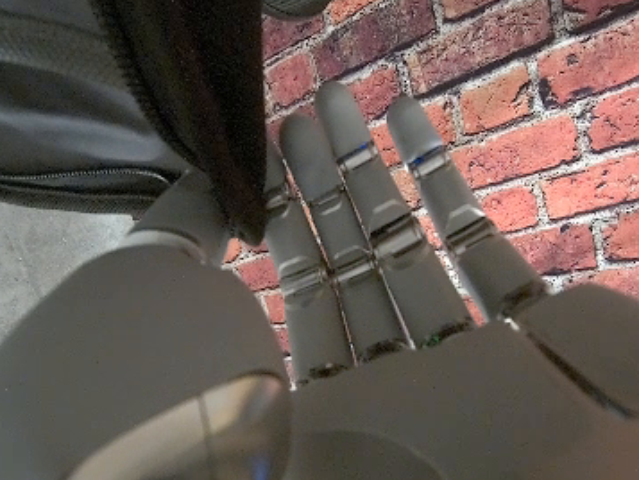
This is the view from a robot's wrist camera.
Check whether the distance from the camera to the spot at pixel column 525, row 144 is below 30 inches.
Yes.
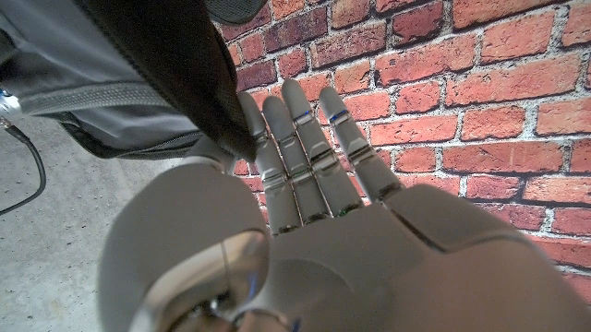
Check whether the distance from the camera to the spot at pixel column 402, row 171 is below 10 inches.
No.
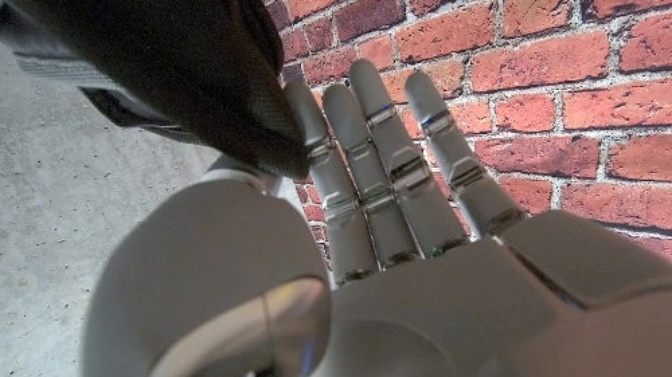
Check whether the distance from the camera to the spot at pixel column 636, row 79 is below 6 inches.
No.
